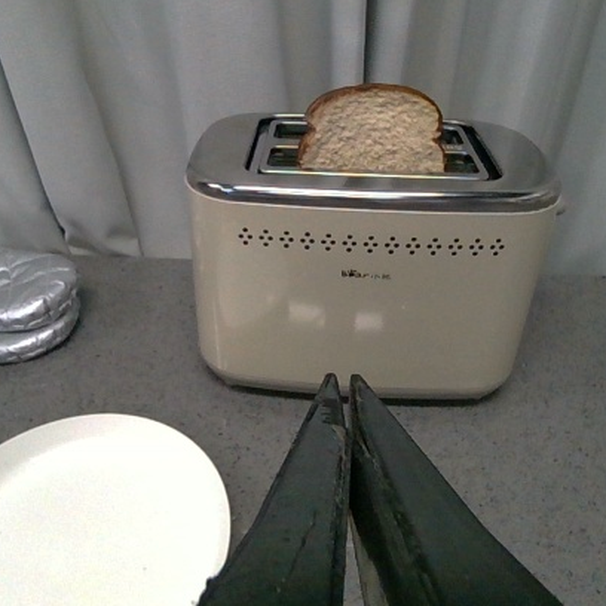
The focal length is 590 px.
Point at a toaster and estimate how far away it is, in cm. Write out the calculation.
Pixel: (373, 259)
Opposite edges: (192, 250), (542, 264)
Size in the image = √((542 − 192)² + (264 − 250)²) = 350 px
Real size ≈ 23.9 cm
Depth = focal length × real size / size in the image = 590 × 23.9 / 350 = 40.3 cm
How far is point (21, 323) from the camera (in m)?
0.497
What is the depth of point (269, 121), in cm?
47.9
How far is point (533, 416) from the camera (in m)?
0.455
